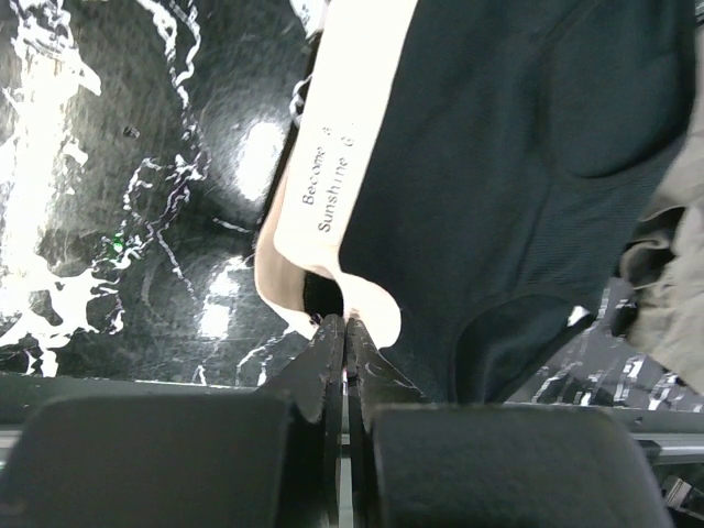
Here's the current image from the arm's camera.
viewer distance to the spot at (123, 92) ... 6 inches
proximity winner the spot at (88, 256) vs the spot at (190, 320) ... the spot at (88, 256)
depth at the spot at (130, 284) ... 7 inches
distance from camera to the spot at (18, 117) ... 6 inches
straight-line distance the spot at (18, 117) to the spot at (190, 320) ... 4 inches
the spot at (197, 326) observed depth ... 8 inches
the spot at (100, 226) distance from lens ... 6 inches
